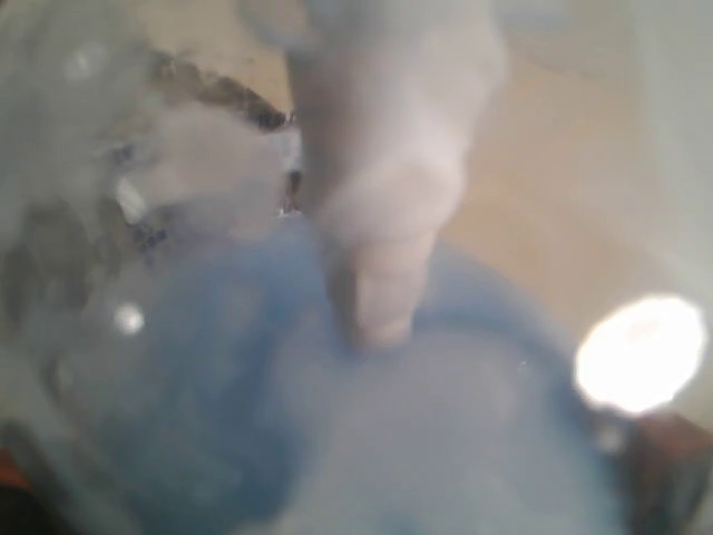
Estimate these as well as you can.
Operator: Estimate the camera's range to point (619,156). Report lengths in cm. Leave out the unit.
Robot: 28.2
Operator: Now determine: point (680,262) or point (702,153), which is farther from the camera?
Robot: point (702,153)
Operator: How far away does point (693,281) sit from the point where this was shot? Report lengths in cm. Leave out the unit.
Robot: 26.2
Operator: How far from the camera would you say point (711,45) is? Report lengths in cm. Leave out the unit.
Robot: 33.0
